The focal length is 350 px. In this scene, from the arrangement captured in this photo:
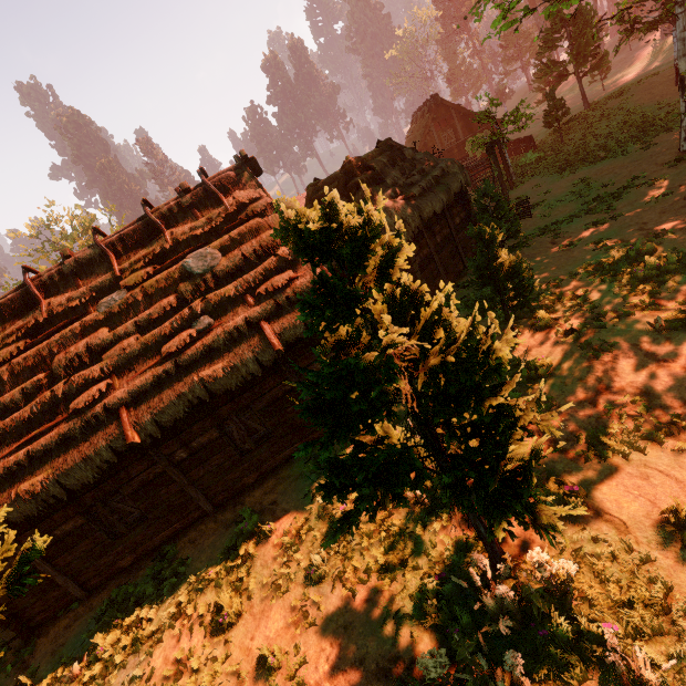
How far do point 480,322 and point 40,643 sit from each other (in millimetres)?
15381

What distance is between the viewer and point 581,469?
638cm

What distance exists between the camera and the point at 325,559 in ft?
23.6

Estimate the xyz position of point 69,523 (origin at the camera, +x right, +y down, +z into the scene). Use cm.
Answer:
(-706, 465, 913)

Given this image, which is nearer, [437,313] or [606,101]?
[437,313]

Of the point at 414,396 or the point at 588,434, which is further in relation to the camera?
the point at 588,434

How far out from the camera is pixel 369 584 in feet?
21.4

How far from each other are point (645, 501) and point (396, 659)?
14.8 ft

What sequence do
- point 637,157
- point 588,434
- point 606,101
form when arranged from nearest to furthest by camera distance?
1. point 588,434
2. point 637,157
3. point 606,101

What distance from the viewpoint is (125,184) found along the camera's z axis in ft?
257

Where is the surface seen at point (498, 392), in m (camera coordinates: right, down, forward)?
(1.65, 0.52, 3.78)

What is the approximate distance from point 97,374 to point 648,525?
1162 cm

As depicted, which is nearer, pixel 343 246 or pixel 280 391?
pixel 343 246

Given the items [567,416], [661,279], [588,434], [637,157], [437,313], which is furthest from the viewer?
[637,157]

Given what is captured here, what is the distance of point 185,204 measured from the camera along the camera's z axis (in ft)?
35.7

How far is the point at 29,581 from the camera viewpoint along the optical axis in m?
4.25

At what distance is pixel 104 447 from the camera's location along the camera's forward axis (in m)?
8.48

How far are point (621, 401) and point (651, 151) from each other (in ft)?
54.6

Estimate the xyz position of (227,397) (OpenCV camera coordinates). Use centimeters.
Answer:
(-307, 144, 938)

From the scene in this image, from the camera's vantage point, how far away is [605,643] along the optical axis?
4416 millimetres

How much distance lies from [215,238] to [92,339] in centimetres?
430

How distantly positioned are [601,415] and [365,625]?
5919mm

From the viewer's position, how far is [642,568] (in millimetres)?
4843
